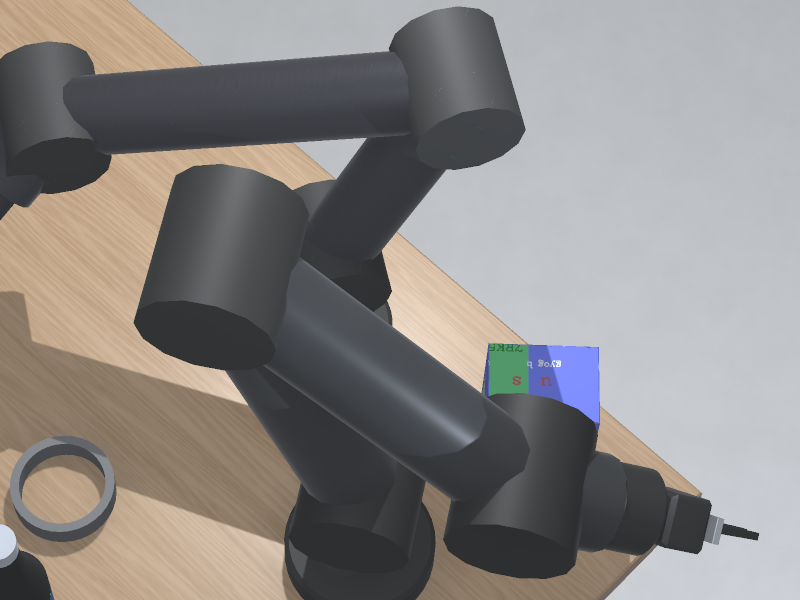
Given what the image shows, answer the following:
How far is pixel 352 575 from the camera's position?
2021mm

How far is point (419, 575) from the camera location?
80.05 inches

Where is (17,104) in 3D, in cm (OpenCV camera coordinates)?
(-31.3, -16.0, 192.3)

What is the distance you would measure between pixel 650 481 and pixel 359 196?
33.6cm

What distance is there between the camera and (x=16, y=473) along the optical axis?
2078mm

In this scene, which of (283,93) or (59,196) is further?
(59,196)

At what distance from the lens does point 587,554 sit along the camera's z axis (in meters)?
2.084

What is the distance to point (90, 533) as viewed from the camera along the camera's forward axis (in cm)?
207.7

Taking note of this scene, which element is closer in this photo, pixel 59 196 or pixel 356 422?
pixel 356 422

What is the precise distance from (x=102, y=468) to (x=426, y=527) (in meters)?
0.293

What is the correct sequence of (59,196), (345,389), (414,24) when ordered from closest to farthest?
(345,389)
(414,24)
(59,196)

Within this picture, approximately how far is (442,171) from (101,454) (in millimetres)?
434

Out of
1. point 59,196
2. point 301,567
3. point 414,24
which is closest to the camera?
point 414,24

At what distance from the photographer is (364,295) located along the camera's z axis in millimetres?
2009

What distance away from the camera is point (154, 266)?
1616 millimetres

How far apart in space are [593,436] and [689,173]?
4.161 feet

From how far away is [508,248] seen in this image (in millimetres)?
2959

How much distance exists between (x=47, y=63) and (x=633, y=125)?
4.137 feet

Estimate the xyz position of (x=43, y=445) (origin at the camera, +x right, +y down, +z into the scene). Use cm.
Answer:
(-31.7, 12.9, 209.1)

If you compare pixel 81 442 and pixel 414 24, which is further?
pixel 81 442

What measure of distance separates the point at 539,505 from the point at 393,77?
0.351 metres

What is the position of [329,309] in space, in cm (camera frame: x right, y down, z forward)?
(-5.0, 0.7, 165.3)

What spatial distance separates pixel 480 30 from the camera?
1.819 meters
